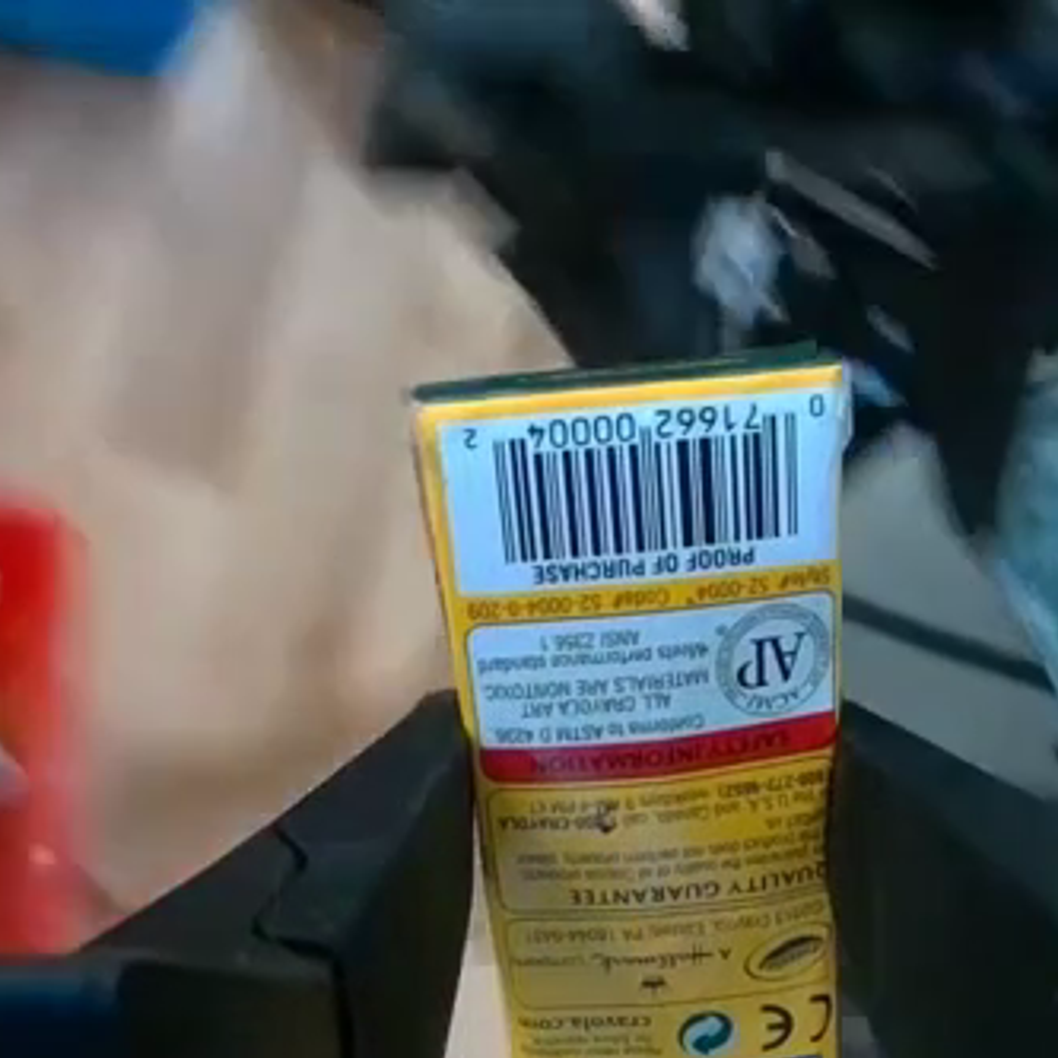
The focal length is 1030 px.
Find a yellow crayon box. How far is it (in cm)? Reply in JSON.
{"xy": [640, 732], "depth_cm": 9.2}
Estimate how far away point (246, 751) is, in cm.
26.9
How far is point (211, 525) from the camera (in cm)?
30.0
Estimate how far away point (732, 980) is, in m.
0.100
